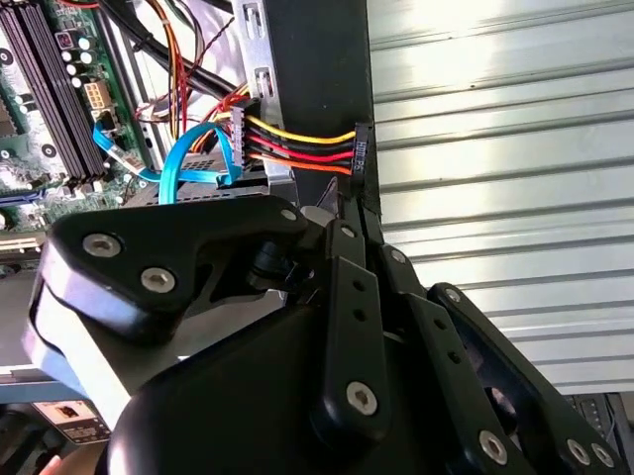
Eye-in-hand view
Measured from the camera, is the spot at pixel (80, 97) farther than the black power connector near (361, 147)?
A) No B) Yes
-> B)
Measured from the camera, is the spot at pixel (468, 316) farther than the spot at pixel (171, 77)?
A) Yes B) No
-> B)
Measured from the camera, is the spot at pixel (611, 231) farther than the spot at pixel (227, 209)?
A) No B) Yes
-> B)
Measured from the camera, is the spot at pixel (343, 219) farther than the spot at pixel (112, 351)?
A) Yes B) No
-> A)
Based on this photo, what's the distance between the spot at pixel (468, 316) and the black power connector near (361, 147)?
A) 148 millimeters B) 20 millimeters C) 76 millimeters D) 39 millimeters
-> C)
